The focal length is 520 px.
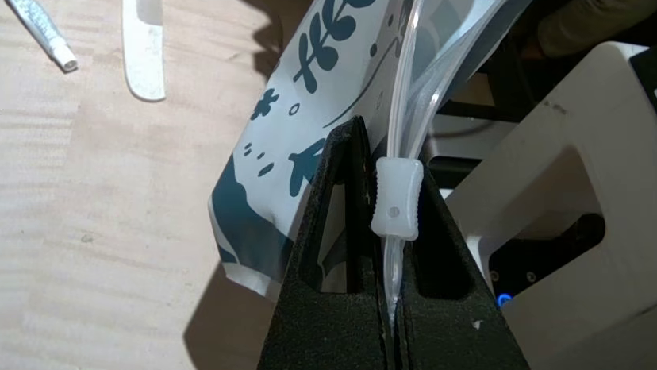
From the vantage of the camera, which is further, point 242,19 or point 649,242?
point 242,19

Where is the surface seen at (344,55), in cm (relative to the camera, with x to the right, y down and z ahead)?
(0.4, -3.6, 14.2)

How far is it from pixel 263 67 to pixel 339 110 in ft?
0.78

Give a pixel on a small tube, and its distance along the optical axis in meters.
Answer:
(38, 27), 0.311 meters

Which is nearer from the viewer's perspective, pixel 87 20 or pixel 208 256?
pixel 208 256

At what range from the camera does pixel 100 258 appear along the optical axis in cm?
26.3

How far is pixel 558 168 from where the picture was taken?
0.32m

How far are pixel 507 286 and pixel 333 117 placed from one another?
373mm

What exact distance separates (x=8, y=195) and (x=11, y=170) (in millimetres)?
15

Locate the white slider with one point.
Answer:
(396, 198)

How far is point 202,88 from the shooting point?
0.34 m

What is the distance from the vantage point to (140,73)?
0.32 meters

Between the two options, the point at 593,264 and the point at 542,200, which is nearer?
the point at 593,264

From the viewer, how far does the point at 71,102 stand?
302 millimetres

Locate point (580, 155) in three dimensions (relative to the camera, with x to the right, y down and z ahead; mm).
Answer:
(143, -17, 295)

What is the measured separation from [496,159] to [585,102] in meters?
0.10

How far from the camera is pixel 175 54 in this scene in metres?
0.34

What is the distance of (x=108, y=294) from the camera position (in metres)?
0.26

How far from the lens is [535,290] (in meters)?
0.33
